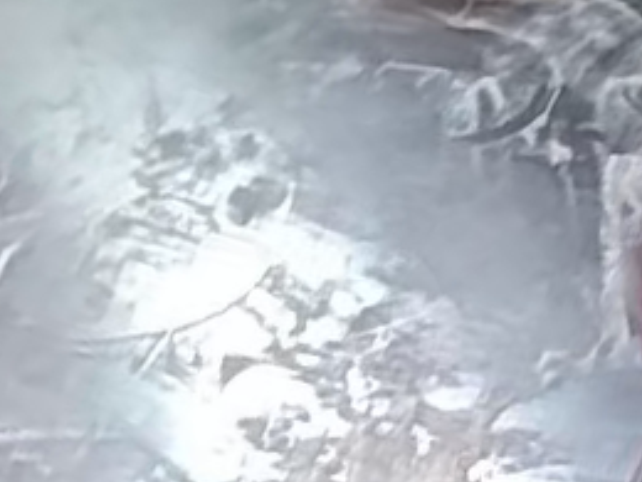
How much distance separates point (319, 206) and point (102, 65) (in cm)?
20.7

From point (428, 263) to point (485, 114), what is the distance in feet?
0.362

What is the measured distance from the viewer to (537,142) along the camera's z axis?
0.714 m

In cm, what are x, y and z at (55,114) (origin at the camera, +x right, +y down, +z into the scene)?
(-15.3, -7.3, 82.3)

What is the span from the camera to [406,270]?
0.666 metres

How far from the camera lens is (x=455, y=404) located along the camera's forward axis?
23.84 inches

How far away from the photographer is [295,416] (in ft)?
2.034

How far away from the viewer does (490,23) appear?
2.597 ft

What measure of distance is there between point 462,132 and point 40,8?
0.318 meters

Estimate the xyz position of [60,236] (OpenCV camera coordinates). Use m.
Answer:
(-0.136, -0.003, 0.745)

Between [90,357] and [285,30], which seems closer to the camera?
[90,357]

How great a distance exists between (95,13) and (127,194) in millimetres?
190

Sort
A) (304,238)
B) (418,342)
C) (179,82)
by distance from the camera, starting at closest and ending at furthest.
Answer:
(418,342)
(304,238)
(179,82)

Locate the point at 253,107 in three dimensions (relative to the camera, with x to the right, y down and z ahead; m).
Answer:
(-0.038, -0.075, 0.787)

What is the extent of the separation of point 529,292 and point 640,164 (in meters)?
0.094

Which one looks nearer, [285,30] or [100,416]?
[100,416]

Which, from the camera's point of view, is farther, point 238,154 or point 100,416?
point 238,154

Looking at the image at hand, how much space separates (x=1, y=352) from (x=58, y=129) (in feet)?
0.568

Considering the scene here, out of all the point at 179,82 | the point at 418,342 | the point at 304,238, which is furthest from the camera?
the point at 179,82

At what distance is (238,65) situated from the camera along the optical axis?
821mm

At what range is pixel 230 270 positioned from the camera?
69.1cm

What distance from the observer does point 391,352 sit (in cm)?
63.6

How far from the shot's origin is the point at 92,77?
84.0cm
